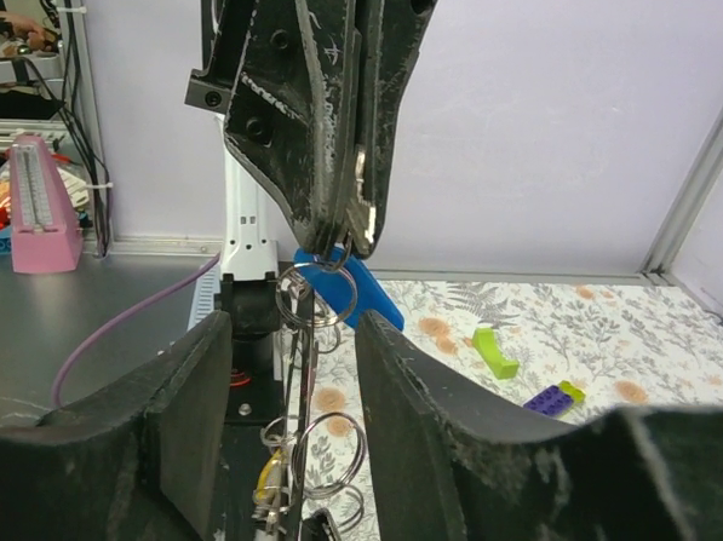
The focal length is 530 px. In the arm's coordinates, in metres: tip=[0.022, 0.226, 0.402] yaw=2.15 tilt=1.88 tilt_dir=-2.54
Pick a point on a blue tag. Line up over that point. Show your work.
Blue tag: at (327, 283)
Where the gripper would land: (292, 320)
Gap right in the image ≈ 0.009 m
Gap up in the image ≈ 0.001 m
Image right, in the arm's axes = (cos(yaw), sin(yaw)) = (cos(2.15), sin(2.15)) = (-0.547, 0.837)
Image up, in the arm's axes = (-sin(yaw), cos(yaw)) = (-0.837, -0.547)
Move = gap right · image right + gap up · image up = 0.009 · (-0.547, 0.837) + 0.001 · (-0.837, -0.547) = (-0.006, 0.007) m
New position = tip + move = (0.022, 0.226) + (-0.006, 0.007) = (0.016, 0.233) m
Length of the move = √((-0.006)² + 0.007²) = 0.009 m
Lined up already (within 0.02 m)? 0.009 < 0.02, so yes
